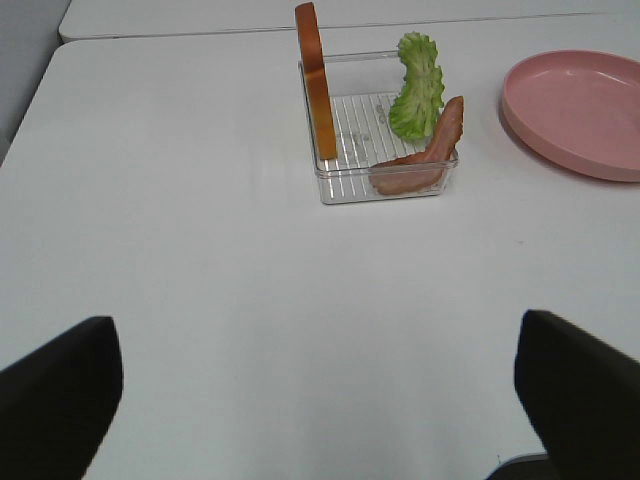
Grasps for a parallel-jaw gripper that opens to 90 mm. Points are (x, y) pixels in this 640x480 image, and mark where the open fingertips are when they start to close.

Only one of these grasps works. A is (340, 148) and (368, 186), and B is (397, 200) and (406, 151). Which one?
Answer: B

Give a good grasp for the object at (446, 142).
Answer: [[376, 158], [407, 198]]

